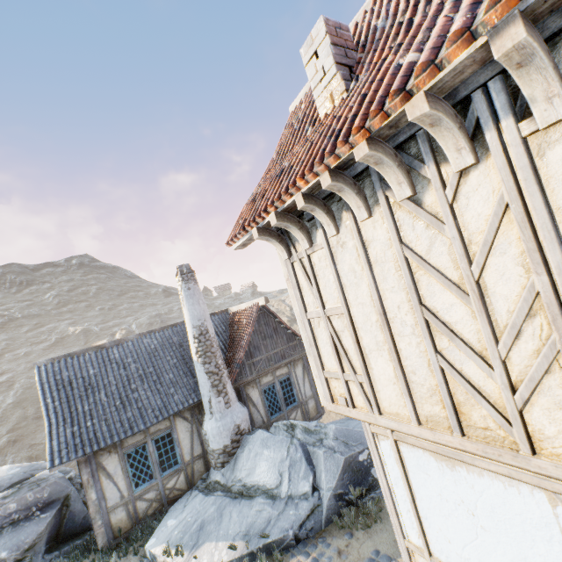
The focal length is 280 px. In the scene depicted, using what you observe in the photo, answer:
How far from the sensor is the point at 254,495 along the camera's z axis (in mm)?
8336

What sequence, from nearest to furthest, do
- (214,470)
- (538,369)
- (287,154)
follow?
(538,369) → (287,154) → (214,470)

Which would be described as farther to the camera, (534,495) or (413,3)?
(413,3)

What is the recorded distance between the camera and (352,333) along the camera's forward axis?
11.6ft

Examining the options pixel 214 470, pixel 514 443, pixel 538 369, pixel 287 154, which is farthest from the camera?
pixel 214 470

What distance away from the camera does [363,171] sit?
115 inches

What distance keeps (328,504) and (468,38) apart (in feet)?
30.2

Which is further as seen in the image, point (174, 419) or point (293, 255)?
point (174, 419)

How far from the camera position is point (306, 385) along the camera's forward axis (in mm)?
13117

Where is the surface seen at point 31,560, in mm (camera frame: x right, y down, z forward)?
(-7411, 8297, 8336)

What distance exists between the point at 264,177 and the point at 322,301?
2683mm

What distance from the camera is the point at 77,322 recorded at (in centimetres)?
6538

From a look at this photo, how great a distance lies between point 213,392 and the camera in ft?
33.1

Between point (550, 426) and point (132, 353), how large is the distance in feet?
40.6

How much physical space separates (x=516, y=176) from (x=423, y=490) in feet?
13.6

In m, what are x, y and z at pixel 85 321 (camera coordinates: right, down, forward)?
(-45.85, 9.58, 65.94)

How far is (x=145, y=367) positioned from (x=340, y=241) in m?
10.4

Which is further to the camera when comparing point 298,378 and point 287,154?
point 298,378

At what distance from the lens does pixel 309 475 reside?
7844 mm

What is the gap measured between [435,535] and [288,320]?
48536 mm

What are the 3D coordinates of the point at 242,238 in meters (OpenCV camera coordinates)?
(-0.65, -0.73, 4.81)

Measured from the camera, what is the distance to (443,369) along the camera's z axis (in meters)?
2.66

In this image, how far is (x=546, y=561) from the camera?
2818mm
